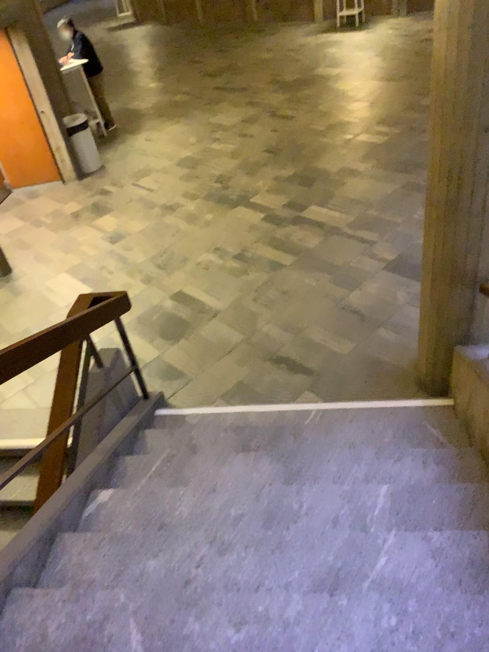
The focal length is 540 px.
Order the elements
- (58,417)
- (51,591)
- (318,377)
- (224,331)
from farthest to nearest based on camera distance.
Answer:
(224,331)
(318,377)
(58,417)
(51,591)

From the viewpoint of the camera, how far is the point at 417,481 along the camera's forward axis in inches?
101

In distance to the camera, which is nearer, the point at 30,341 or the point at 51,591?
the point at 51,591

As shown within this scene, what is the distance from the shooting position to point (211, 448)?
3.12 m

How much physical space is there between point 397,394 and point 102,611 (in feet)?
7.85

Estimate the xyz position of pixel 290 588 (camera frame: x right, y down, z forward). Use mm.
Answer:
(166, 948, 1906)

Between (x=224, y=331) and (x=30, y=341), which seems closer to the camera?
(x=30, y=341)

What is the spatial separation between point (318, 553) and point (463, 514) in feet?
2.21

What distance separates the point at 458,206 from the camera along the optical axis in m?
2.69

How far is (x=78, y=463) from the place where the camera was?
9.54 feet

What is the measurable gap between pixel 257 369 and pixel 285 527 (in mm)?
1883

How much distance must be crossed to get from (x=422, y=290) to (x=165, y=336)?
2258 mm

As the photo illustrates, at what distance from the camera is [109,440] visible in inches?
124

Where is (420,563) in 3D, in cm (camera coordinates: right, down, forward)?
(66, 90, 201)

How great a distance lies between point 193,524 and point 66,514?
601 mm

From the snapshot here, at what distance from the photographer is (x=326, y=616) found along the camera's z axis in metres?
1.76

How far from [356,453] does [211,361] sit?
5.35 feet

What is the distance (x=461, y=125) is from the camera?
2467 millimetres

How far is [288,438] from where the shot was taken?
3158mm

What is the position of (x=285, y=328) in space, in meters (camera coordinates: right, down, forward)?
(0.34, 0.08, 4.43)

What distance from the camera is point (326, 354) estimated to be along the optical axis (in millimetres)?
4105

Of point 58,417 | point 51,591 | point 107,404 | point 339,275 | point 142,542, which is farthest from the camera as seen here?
point 339,275
